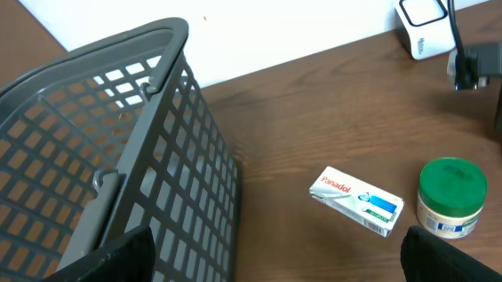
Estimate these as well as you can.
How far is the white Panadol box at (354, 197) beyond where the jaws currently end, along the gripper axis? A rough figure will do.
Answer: 25 centimetres.
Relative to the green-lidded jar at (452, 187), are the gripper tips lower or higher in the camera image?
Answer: Lower.
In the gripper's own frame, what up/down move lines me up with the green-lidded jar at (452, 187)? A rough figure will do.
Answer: 11 centimetres down.
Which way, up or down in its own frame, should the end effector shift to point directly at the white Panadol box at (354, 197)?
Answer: Down.
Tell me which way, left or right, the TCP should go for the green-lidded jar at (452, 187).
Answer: Right.
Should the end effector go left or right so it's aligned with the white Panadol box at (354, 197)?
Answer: Right.
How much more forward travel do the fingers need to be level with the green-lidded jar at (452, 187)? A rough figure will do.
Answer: 18 centimetres.
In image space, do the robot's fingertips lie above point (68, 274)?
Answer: Yes.
